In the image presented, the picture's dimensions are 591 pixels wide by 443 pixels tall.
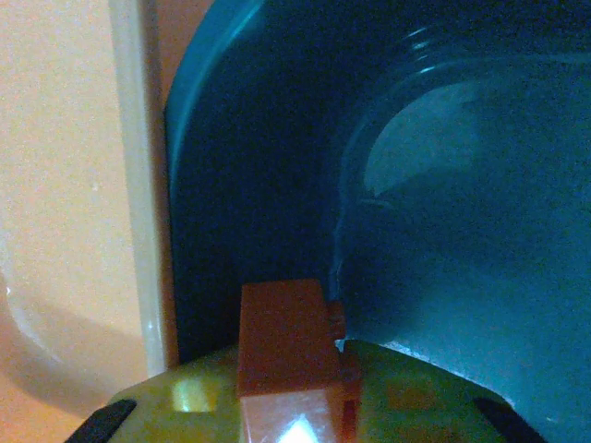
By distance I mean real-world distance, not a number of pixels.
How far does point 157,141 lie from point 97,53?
0.082 metres

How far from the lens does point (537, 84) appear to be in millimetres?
84

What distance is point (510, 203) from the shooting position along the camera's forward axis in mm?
95

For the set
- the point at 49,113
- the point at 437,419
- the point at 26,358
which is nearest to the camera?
the point at 437,419

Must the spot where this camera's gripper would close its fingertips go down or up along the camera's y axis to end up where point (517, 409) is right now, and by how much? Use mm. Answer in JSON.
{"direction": "down", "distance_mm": 24}

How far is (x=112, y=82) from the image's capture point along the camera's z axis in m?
0.129

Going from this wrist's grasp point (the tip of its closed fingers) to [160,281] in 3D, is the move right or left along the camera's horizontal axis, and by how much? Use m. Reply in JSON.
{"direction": "left", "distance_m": 0.030}

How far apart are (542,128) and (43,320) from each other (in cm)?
23.2

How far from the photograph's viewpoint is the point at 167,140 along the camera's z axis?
74mm

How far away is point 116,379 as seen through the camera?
183 mm

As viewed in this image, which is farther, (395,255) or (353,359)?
(395,255)

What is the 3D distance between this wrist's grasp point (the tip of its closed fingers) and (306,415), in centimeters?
2.8

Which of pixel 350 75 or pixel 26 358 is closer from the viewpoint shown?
pixel 350 75

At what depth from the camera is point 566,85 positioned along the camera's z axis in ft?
0.273

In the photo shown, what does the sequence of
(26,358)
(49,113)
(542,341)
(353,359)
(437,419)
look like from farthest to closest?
(26,358) > (49,113) > (542,341) > (353,359) > (437,419)

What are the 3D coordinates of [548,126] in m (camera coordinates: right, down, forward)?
(0.061, -0.024, 0.086)

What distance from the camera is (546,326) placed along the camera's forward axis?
0.103 m

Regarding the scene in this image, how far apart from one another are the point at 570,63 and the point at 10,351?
261 mm

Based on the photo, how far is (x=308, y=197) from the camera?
4.18 inches

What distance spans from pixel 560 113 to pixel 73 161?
167 millimetres

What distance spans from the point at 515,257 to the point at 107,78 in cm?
14.6

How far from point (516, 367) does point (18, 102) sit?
0.207 m

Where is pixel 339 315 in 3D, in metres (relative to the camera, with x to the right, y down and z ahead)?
(0.010, 0.021, 0.085)

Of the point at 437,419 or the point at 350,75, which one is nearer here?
the point at 437,419

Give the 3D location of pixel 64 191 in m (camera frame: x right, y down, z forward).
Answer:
(-0.101, -0.015, 0.155)

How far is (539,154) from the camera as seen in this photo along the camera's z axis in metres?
0.089

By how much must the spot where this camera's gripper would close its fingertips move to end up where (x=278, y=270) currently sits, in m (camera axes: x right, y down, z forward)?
(-0.007, -0.021, 0.012)
